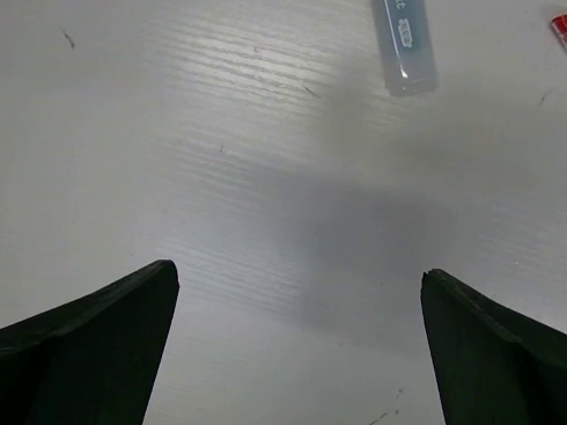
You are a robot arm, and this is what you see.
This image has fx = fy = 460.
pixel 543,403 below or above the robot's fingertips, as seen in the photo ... below
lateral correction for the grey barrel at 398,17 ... right
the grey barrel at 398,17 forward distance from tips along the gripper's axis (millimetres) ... 137
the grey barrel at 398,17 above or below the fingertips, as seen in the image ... above
